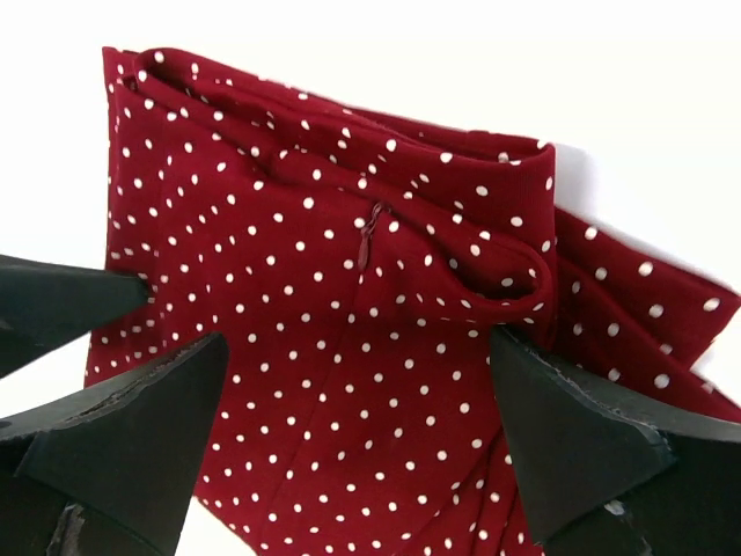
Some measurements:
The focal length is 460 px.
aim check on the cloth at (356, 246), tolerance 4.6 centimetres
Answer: yes
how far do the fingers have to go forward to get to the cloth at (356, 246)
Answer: 2.2 centimetres
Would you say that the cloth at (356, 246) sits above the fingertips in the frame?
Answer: yes
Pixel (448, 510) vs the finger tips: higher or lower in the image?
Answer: lower
